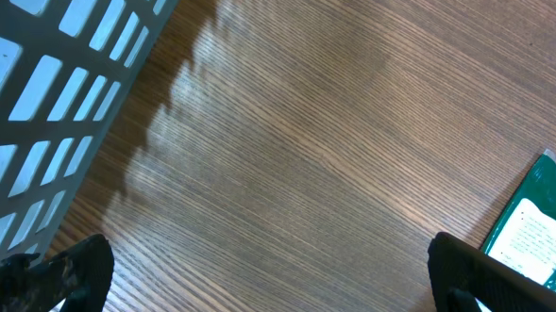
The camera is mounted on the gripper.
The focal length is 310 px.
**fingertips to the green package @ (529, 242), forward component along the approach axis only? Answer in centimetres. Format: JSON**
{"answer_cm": 11.7}

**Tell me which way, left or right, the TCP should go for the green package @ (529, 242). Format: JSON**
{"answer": "right"}

